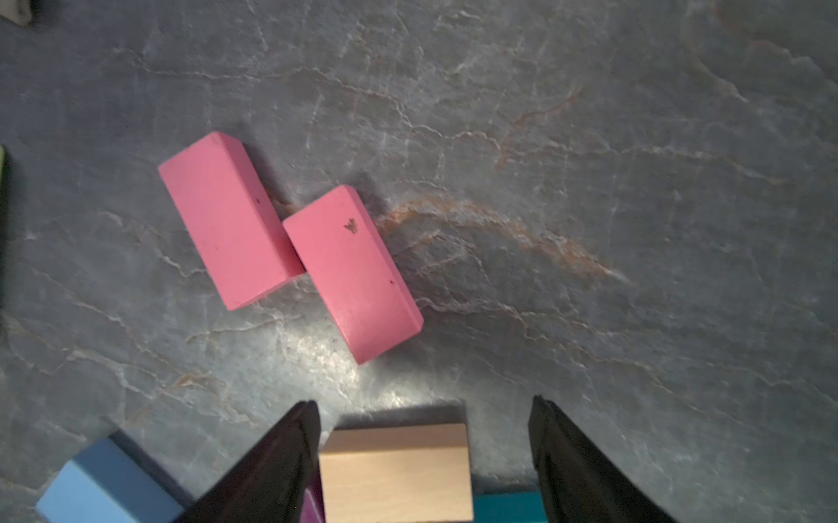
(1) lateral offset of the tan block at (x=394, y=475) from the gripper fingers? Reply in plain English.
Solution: The side offset from the fingertips to the tan block at (x=394, y=475) works out to 1.1 cm left.
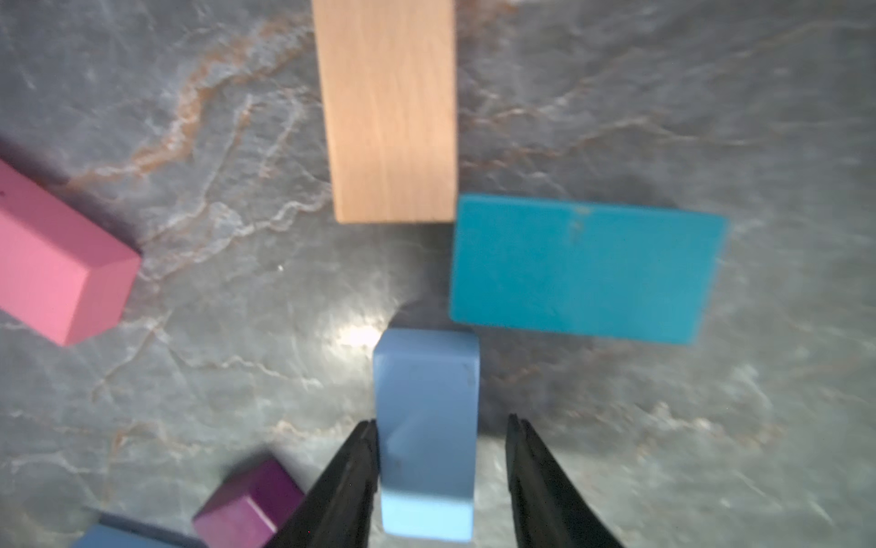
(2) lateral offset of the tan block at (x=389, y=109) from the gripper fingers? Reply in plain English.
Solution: The side offset from the fingertips to the tan block at (x=389, y=109) works out to 1.1 cm left.
